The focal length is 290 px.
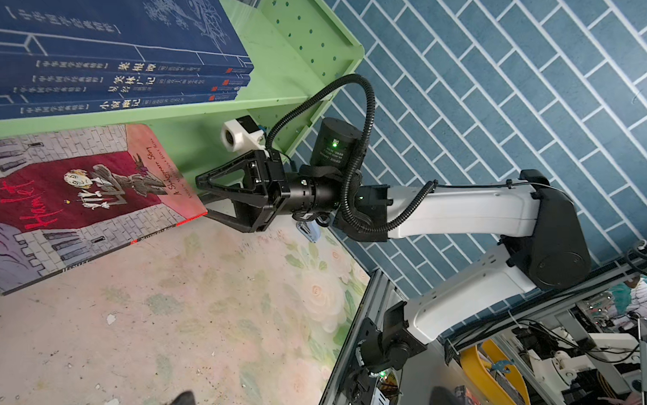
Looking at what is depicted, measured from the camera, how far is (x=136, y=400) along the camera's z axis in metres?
0.306

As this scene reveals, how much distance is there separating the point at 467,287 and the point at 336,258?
36.7cm

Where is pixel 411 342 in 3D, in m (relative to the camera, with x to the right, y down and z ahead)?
(0.152, 0.229, 0.488)

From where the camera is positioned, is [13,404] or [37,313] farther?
[37,313]

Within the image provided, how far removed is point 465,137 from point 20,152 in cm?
74.3

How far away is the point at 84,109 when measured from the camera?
160 mm

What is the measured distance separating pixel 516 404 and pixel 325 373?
2.153 feet

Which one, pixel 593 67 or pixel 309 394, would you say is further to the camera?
pixel 593 67

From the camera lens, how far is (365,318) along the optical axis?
2.176 feet

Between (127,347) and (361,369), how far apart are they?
402 mm

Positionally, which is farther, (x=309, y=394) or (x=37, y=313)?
(x=309, y=394)

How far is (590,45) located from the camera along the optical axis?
0.576 m

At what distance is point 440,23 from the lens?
2.125ft

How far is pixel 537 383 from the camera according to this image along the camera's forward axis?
1.067 metres

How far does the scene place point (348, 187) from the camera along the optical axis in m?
0.378

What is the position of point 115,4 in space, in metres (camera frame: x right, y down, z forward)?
(-0.115, -0.101, 0.167)

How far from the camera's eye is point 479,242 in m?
0.739

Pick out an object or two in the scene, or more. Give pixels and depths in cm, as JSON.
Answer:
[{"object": "red book", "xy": [80, 201], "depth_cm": 27.4}]
